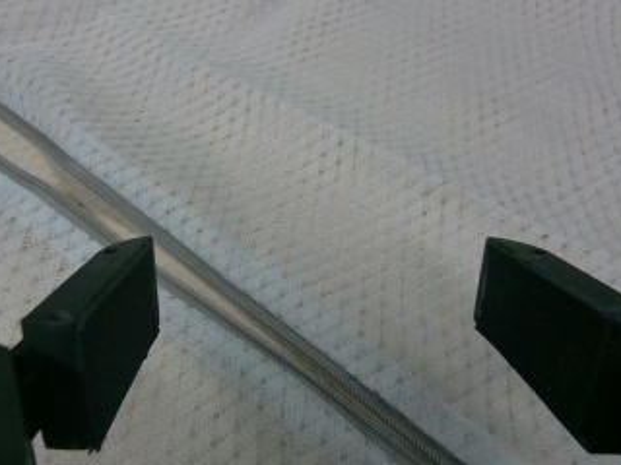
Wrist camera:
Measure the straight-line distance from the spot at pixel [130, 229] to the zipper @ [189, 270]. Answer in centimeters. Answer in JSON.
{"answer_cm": 2.7}
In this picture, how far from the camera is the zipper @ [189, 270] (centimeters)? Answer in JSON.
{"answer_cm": 13.8}
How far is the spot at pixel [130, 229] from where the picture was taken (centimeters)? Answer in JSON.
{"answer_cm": 14.4}
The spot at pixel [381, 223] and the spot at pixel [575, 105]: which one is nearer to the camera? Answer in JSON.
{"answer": "spot at pixel [381, 223]"}
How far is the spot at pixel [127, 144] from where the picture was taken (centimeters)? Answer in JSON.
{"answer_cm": 15.7}
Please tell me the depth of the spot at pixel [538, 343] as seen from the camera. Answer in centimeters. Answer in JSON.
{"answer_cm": 8.2}
